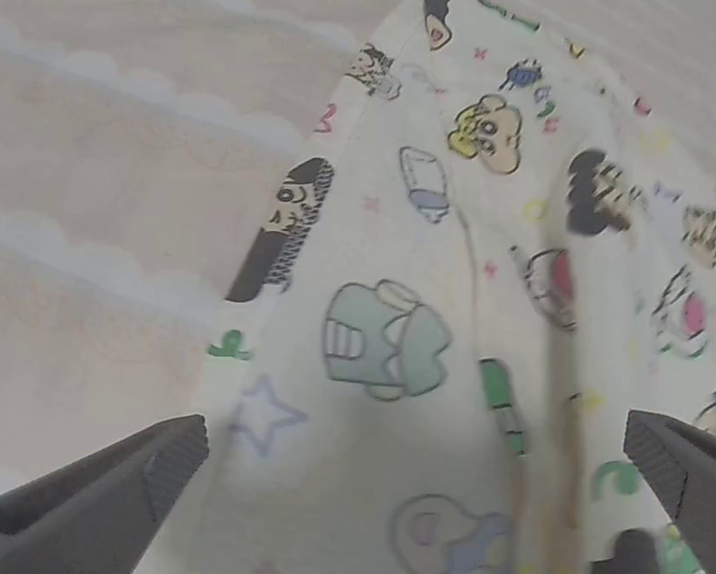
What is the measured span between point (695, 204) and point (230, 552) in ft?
0.975

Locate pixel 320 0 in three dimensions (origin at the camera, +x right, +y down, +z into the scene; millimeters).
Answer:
(-25, -160, 220)

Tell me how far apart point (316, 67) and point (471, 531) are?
7.87 inches

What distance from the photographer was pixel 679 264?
0.677ft

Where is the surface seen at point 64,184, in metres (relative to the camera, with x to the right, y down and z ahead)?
(-0.107, -0.032, 0.145)

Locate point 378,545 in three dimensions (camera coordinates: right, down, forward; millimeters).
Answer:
(4, 77, 126)

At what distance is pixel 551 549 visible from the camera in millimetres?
130

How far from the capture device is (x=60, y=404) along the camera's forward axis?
0.121 m

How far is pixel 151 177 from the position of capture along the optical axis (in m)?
0.156

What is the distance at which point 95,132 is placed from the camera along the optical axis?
15.5cm

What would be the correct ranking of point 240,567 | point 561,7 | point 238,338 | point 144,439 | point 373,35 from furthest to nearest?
point 561,7, point 373,35, point 238,338, point 240,567, point 144,439

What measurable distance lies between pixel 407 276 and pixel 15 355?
13.5cm

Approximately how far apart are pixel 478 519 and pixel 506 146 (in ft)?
0.551

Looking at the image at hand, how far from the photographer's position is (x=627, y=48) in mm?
318

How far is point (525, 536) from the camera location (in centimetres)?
13.4

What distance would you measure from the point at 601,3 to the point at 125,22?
422 millimetres

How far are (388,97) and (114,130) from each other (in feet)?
0.403

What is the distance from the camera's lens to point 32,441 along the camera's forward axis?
115 mm

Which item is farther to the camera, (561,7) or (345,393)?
(561,7)

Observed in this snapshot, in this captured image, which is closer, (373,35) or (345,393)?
(345,393)

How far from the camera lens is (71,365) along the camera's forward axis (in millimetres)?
126

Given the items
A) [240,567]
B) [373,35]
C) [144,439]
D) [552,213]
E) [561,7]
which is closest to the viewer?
[144,439]

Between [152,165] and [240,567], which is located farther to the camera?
[152,165]
